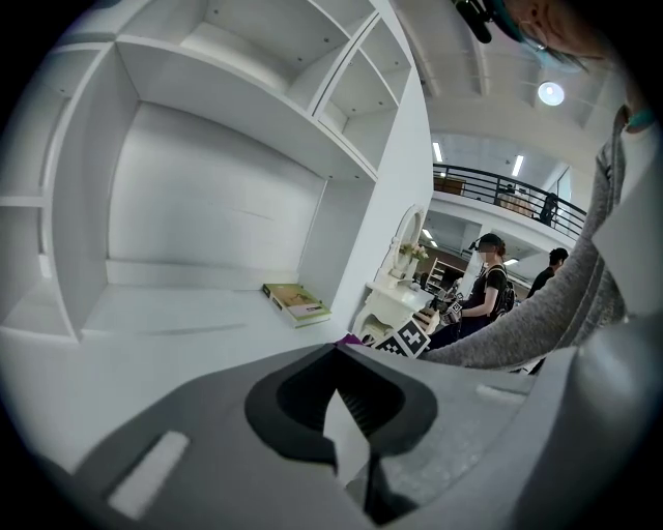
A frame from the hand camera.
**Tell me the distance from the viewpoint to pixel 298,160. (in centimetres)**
48.4 centimetres

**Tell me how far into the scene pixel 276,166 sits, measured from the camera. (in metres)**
0.462 metres

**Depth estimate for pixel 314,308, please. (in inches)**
21.0 inches

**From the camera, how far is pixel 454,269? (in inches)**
181.7 inches

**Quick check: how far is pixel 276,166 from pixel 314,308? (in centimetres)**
51.5 centimetres

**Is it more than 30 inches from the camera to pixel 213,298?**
no

